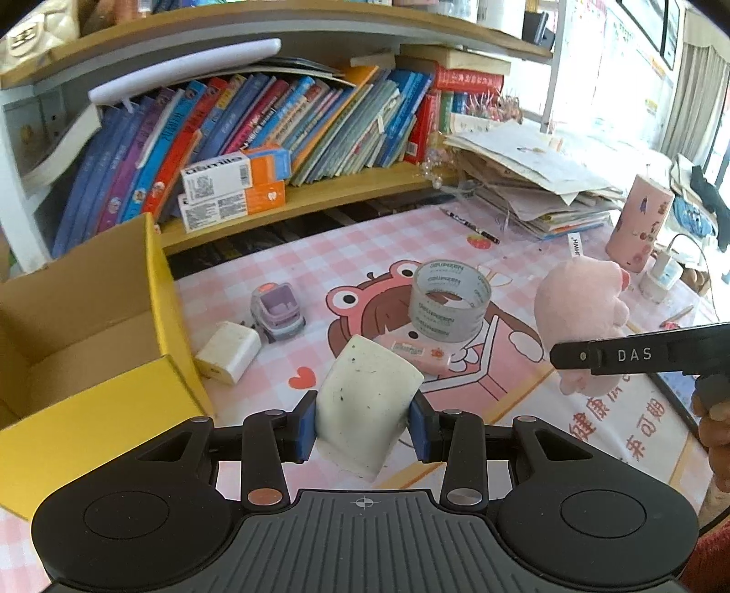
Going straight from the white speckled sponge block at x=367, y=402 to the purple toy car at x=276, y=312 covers 210mm.
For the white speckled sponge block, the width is 39mm.
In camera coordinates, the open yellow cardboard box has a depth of 304mm.
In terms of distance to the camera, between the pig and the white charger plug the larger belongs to the white charger plug.
